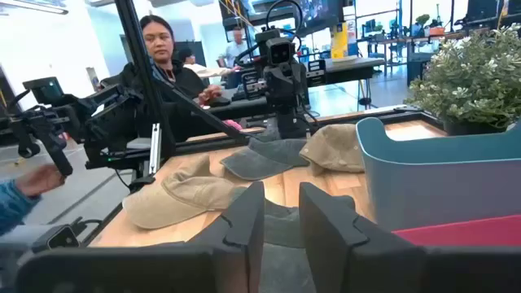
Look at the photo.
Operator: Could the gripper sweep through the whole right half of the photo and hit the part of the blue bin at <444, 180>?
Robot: yes
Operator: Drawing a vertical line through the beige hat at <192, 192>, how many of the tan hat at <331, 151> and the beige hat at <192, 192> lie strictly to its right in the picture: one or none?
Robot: one
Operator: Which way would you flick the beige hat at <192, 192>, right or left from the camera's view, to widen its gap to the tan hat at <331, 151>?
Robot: left
